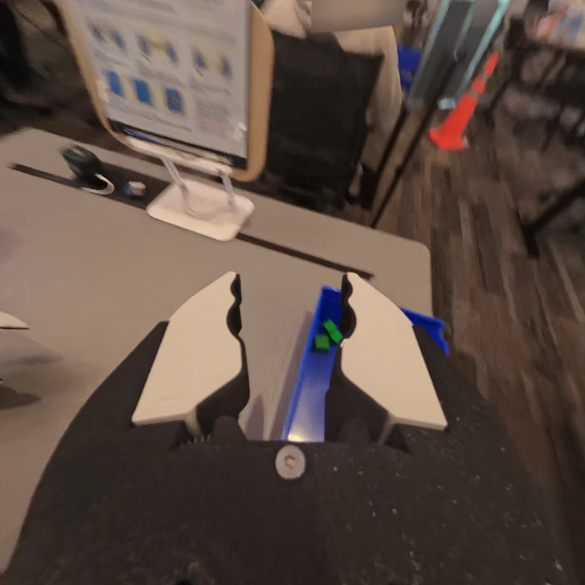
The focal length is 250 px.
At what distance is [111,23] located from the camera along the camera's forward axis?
36.5 cm

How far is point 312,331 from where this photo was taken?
0.376 metres

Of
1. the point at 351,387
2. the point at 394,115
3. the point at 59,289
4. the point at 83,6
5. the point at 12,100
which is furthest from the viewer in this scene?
the point at 12,100

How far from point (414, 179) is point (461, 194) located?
1.406ft

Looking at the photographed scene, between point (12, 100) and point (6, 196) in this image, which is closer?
point (6, 196)

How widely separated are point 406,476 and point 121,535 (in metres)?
0.051

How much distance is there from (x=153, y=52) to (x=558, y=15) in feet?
14.137

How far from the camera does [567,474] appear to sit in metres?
1.069

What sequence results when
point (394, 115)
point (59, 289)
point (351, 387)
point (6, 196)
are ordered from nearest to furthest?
point (351, 387) < point (59, 289) < point (6, 196) < point (394, 115)

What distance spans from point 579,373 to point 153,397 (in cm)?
210.3

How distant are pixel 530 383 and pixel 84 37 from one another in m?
2.011

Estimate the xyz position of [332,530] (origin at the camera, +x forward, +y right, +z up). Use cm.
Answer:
(4.1, 0.7, -4.0)

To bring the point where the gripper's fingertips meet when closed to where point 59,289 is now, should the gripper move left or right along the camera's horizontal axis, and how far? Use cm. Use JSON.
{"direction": "left", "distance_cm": 44.4}

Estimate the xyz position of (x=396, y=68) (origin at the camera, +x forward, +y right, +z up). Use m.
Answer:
(0.869, 0.370, 0.792)

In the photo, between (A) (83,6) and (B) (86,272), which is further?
(B) (86,272)

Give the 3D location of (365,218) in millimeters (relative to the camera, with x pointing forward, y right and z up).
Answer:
(1865, 555, 559)

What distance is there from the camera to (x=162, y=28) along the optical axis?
354mm

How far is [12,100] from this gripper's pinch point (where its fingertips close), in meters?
3.306

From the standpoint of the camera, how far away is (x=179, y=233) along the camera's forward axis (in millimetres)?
581

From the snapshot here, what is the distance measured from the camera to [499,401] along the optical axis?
3.986 feet

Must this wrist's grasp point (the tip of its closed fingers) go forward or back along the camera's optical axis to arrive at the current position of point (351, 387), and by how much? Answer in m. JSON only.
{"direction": "back", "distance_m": 0.075}

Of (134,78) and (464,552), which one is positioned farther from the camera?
(134,78)

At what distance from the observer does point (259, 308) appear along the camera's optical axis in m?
0.498

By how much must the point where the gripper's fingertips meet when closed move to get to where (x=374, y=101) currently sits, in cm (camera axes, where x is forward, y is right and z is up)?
(81.8, 32.3, 73.8)

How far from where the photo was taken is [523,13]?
113.81 inches

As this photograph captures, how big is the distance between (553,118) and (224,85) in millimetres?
4457
